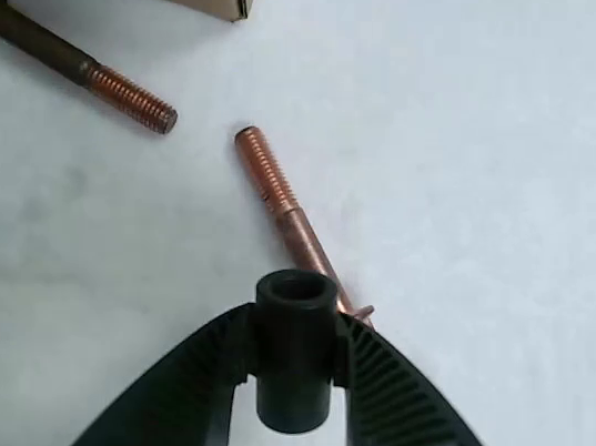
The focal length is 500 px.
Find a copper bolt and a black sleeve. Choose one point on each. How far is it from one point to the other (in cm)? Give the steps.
Copper bolt: pixel (279, 196), depth ~ 15.4 cm
Black sleeve: pixel (294, 402), depth ~ 12.5 cm
Gap in the image plane ~ 5.5 cm
Depth gap = 15.4 - 12.5 = 2.9 cm
Distance = sqrt(gap in the image plane**2 + depth gap**2) = sqrt(5.5**2 + 2.9**2) = 6.2 cm
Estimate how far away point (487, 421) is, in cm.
16.0
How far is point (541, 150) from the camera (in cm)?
16.4
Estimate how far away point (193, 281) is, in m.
0.159
